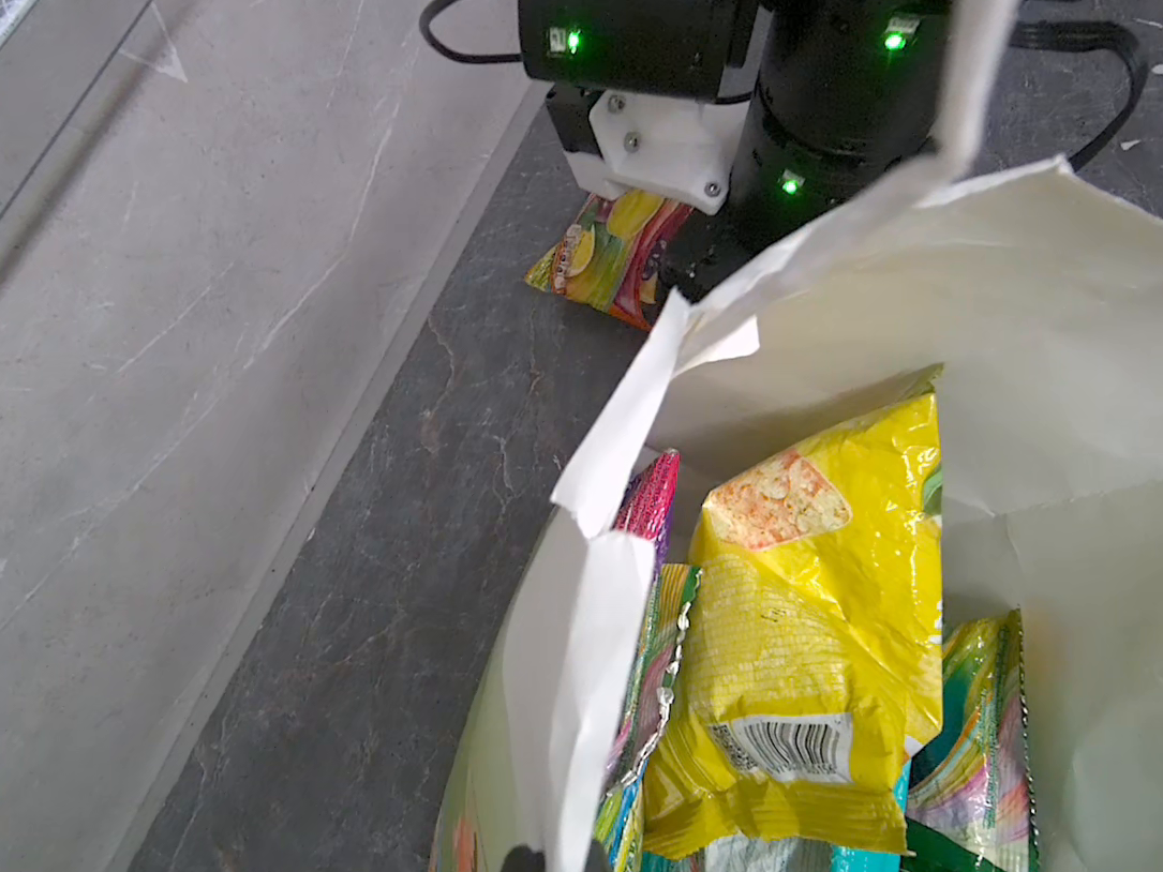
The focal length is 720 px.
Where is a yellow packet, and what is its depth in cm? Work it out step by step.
Position in the image: (810, 687)
Edge pixels: (692, 616), (940, 614)
Apparent span = √((940 − 692)² + (616 − 614)²) = 248 px
True span ≈ 5.8 cm
Distance = focal length × true span ÷ apparent span = 720 × 5.8 ÷ 248 = 16.8 cm
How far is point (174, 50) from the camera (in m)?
0.375
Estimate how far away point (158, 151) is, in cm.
38.1
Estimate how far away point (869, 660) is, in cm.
17.1
